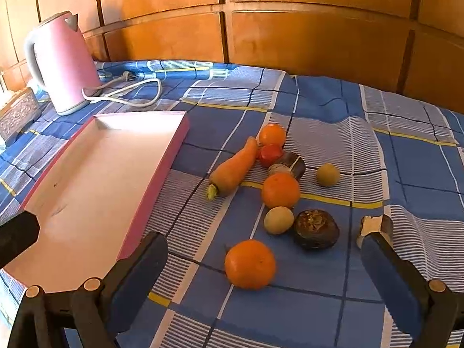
**When handing tools across in bottom-to-top image order, which of the dark round fruit at (x=316, y=231) or the tomato at (x=270, y=154) passes over first? Return JSON.**
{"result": "the dark round fruit"}

**Taking image rows numbered from the bottom, is the row of the carrot minus the row of the dark round fruit at (x=316, y=231) negative or positive? Return JSON.**
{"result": "positive"}

**Which direction, right or left as seen by the camera, moves the carrot horizontally farther from the dark round fruit at (x=316, y=231)? Return JSON.**
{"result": "left"}

